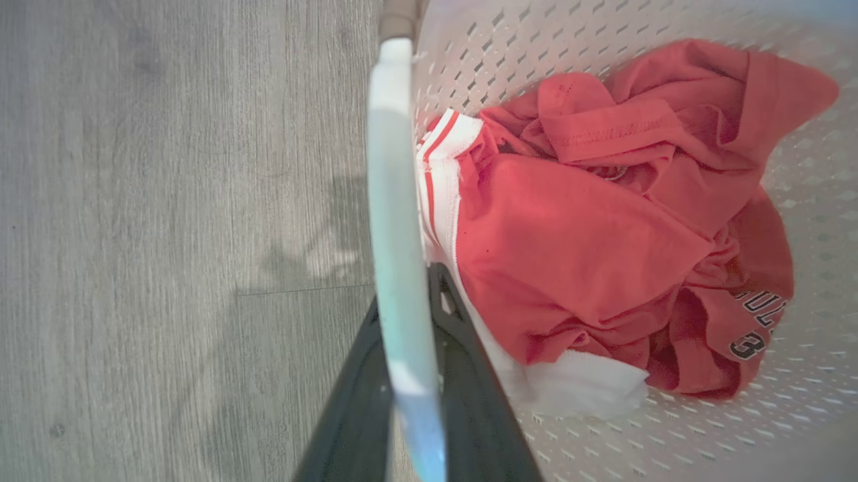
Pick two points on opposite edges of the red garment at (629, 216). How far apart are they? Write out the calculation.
Physical size: about 18.3 cm
Opposite edges: (603, 355), (661, 48)
Size in the image = sqrt((661 - 603)^2 + (355 - 48)^2) = 312 px
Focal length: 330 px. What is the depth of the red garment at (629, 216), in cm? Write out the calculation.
Depth = focal length * physical size / size in the image = 330 * 18.3 / 312 = 19.4 cm
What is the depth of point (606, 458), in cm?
15.0
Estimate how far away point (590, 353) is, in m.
0.187
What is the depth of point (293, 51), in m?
0.230
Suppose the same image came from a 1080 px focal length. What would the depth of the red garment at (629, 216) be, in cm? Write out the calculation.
Depth = focal length * physical size / size in the image = 1080 * 18.3 / 312 = 63.3 cm
